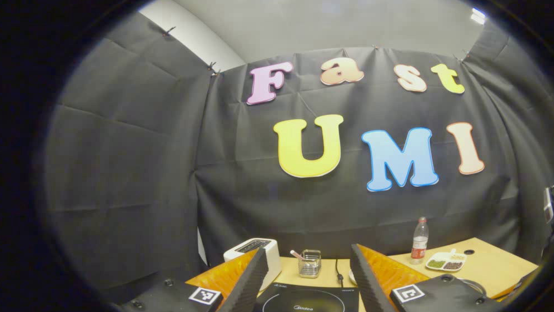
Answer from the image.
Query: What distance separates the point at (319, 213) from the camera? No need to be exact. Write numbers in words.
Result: Seven hundred sixty millimetres.
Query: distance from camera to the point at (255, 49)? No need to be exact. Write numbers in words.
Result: Two thousand two hundred twenty-three millimetres.
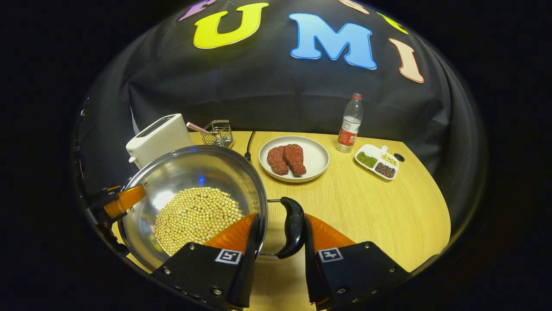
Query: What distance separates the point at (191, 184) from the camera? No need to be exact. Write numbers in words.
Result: Two hundred twenty-two millimetres.
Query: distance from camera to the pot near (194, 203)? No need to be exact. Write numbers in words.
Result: One hundred ninety-three millimetres.
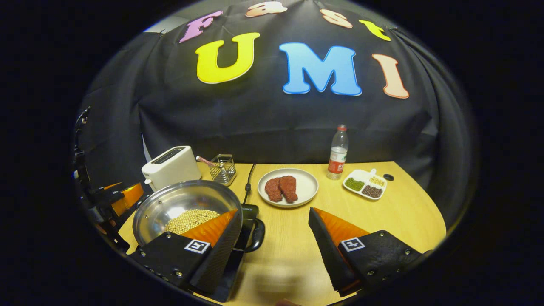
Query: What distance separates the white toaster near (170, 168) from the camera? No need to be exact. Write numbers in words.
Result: Three hundred forty-three millimetres.
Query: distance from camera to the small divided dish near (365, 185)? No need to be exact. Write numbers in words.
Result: Four hundred three millimetres.
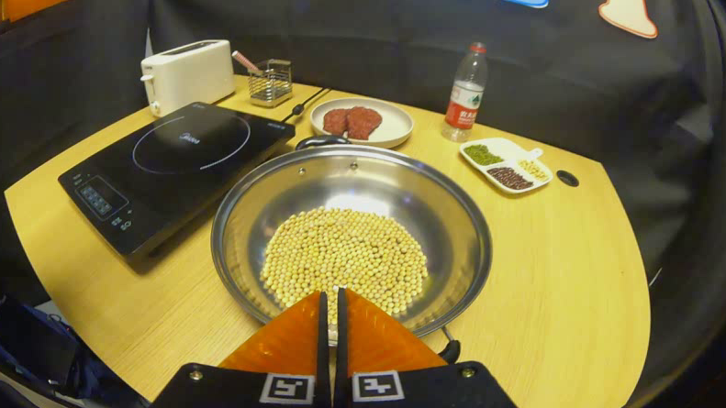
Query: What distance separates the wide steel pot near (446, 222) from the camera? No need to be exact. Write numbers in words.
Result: Three hundred twenty-eight millimetres.
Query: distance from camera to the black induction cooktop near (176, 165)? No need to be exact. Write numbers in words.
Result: Three hundred thirty-four millimetres.
